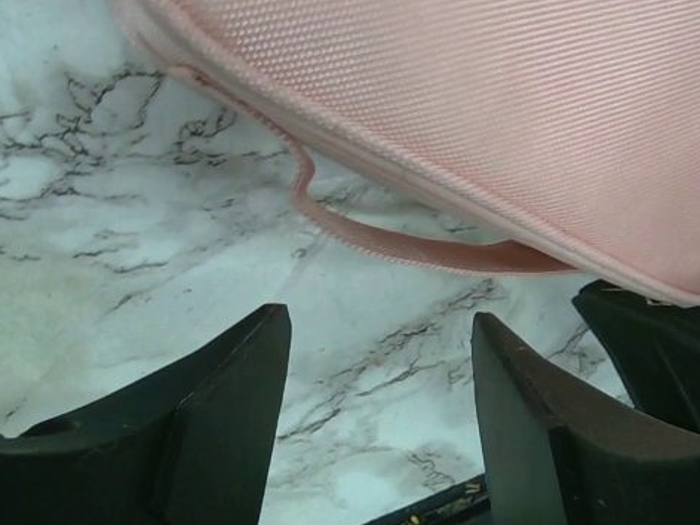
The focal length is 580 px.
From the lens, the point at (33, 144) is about 19 cm away.
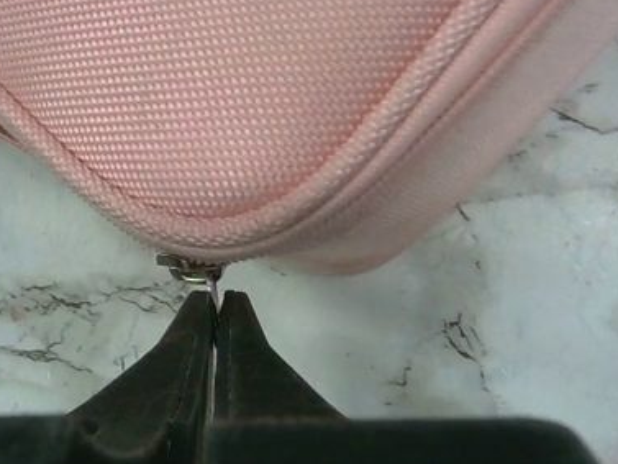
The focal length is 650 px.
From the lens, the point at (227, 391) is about 9 cm away.
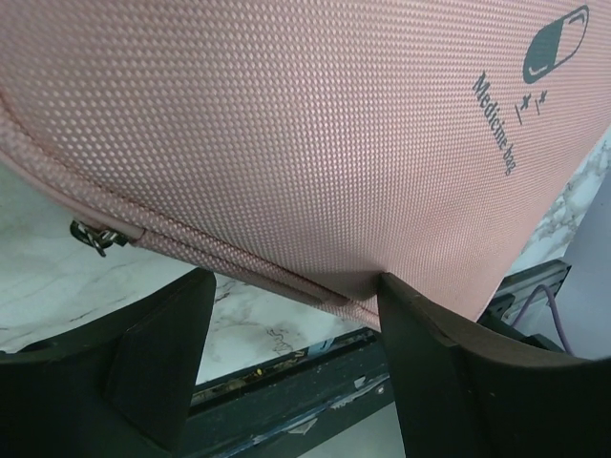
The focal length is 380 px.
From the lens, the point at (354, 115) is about 11 cm away.
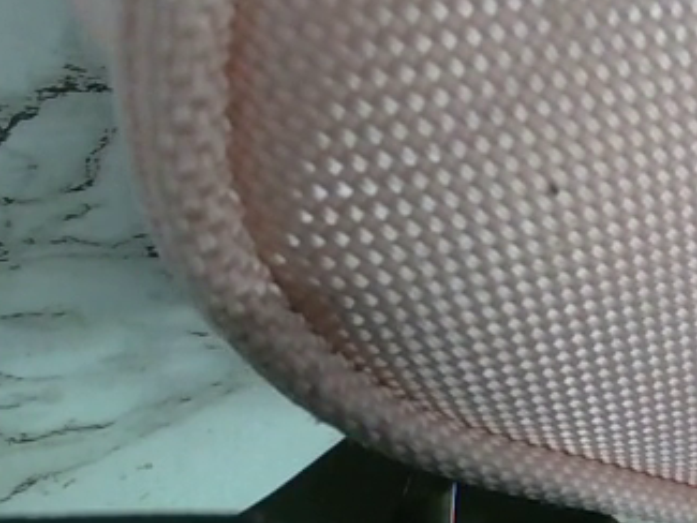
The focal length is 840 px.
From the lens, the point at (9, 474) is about 17 cm away.
